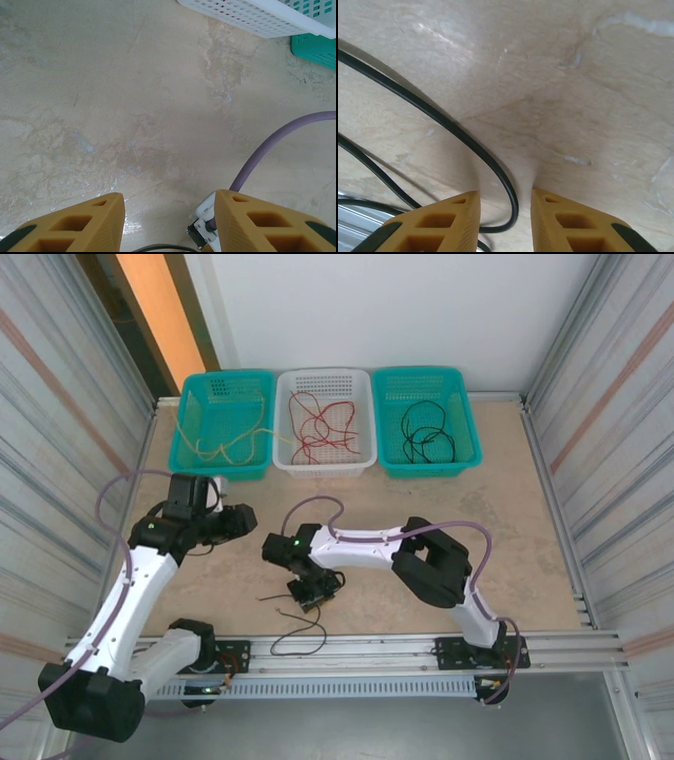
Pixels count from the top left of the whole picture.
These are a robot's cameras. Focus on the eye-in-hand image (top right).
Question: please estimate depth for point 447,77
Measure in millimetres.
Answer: 65 millimetres

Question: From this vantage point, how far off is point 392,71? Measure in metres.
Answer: 0.066 metres

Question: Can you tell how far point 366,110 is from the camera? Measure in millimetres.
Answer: 78 millimetres

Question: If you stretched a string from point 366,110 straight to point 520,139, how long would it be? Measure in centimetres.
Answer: 6.0 centimetres

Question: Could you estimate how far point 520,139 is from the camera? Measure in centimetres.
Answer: 7.5 centimetres

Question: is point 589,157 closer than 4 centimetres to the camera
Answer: no

